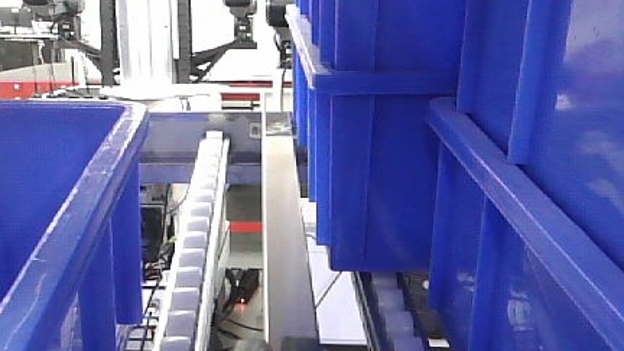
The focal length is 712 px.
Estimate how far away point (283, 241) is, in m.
0.634
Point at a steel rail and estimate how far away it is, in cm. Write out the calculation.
Location: (281, 250)
Edge pixels: (263, 242), (305, 240)
Span in pixels = sqrt((305 - 263)^2 + (242 - 240)^2) = 42 px
Physical span ≈ 3.7 cm
Depth = focal length * physical span / span in pixels = 712 * 3.7 / 42 = 62.7 cm
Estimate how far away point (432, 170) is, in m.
0.561
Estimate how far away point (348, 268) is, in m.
0.605
